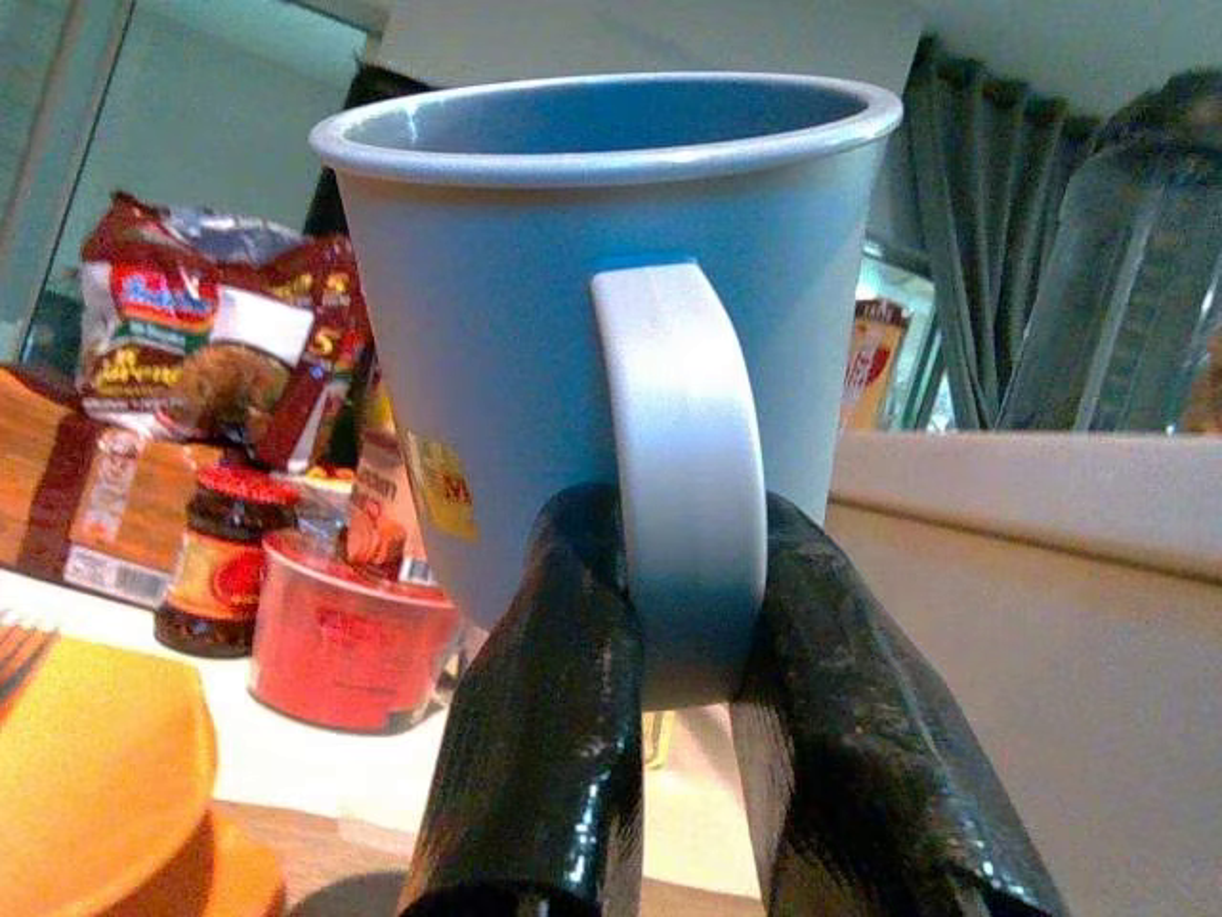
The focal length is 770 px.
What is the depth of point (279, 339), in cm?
49.7
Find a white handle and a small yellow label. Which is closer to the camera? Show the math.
White handle: pixel (690, 459), depth ~ 7.0 cm
Small yellow label: pixel (440, 476), depth ~ 11.9 cm
Comparison: 7.0 < 11.9
Answer: white handle
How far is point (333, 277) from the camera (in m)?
0.521
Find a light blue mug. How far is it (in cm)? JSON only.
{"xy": [608, 262], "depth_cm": 8.9}
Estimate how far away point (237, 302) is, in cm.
49.9
